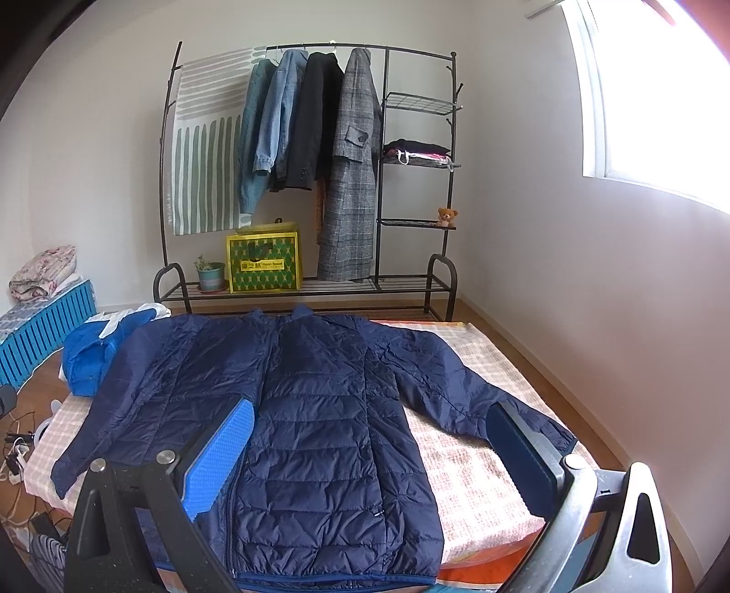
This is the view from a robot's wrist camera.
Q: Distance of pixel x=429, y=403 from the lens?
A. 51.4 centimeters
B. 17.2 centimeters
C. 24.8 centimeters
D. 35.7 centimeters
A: A
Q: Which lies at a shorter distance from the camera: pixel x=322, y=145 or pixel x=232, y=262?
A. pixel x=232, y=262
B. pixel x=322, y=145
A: B
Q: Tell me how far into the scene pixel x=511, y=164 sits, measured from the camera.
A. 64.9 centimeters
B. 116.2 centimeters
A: B
